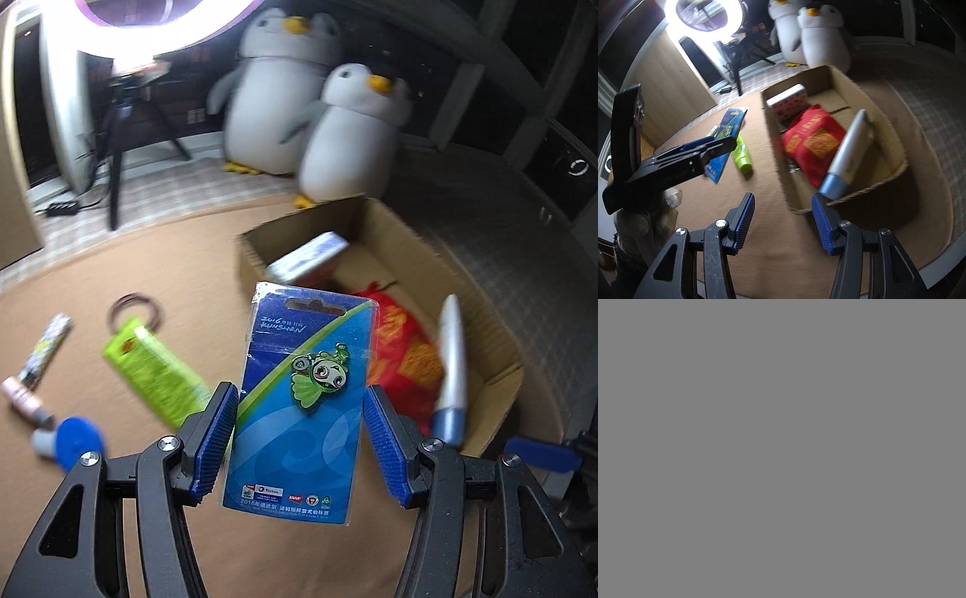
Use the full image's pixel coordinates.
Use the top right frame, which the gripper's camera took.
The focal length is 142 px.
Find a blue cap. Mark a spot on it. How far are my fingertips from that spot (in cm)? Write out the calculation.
Where the fingertips would meet: pixel (783, 198), depth ≈ 12.9 cm
Blue cap: pixel (833, 187), depth ≈ 16.8 cm
Ahead = object depth − fingertip depth = 16.8 − 12.9 = 3.9 cm
Right of the fingertips ≈ 6.2 cm
Down from the fingertips ≈ -0.2 cm
Straight-line distance = √(ahead² + right² + down²) = √(3.9² + 6.2² + (-0.2)²) = 7.3 cm
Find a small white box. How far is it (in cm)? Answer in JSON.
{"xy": [788, 103], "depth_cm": 25.9}
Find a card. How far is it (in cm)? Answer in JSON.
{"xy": [730, 123], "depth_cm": 18.2}
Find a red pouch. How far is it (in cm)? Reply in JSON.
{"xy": [811, 143], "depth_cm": 19.6}
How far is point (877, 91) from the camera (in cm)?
25.0
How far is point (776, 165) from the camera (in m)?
0.186
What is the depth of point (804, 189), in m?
0.225
